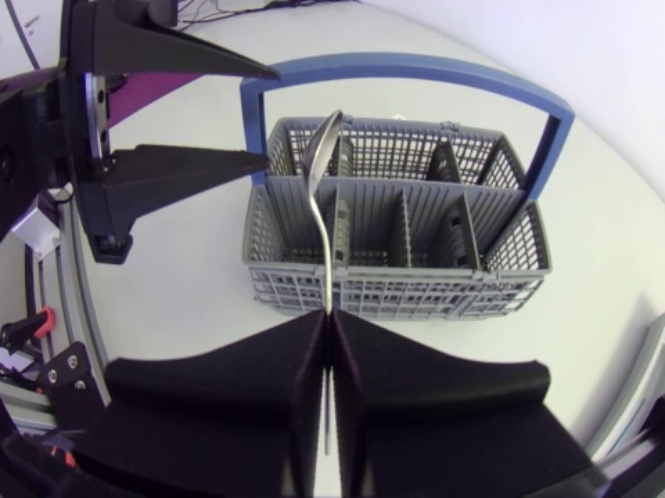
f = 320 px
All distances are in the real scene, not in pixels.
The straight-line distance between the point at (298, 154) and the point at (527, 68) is 0.60m.
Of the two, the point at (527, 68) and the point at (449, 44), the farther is the point at (449, 44).
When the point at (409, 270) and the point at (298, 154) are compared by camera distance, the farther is the point at (298, 154).
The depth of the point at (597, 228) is 0.34m.
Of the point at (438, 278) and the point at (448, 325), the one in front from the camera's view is the point at (438, 278).
